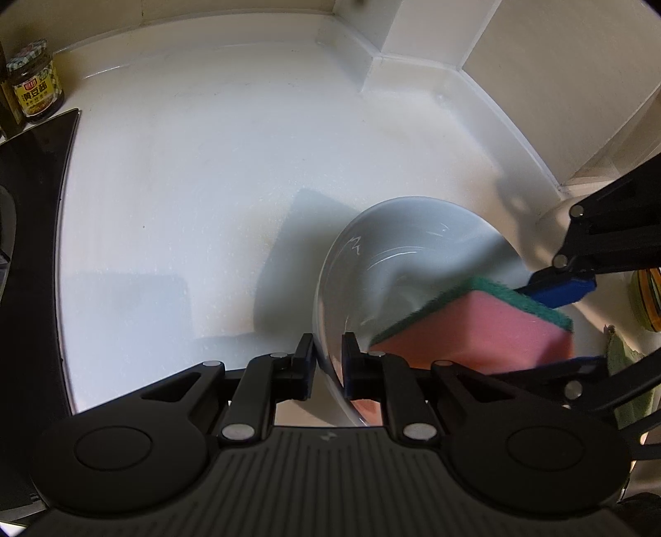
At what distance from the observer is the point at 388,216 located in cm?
18.1

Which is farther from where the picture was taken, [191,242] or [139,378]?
[191,242]

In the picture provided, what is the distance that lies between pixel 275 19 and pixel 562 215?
0.458m

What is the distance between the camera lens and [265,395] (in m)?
0.077

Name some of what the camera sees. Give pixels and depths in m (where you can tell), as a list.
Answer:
- white bowl (404, 247): 0.200 m
- green cloth (620, 352)
- sponge (475, 331)

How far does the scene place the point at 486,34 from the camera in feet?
0.960

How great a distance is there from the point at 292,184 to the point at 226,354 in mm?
146

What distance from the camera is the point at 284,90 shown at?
30.4cm

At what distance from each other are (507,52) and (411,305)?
0.368 meters

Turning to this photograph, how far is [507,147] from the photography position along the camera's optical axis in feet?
1.109

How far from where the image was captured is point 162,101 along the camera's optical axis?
0.836ft

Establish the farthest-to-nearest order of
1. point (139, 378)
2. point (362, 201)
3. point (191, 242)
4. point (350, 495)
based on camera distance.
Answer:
1. point (362, 201)
2. point (191, 242)
3. point (139, 378)
4. point (350, 495)

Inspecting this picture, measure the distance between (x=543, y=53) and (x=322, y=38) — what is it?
0.320 m

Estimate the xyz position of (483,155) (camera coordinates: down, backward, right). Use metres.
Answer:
(-0.161, -0.357, 0.194)

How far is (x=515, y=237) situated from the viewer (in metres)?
0.306

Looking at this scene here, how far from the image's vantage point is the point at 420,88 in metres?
0.370

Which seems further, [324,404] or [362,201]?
[362,201]

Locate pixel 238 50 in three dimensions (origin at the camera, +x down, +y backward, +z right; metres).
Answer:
(-0.311, -0.326, -0.135)
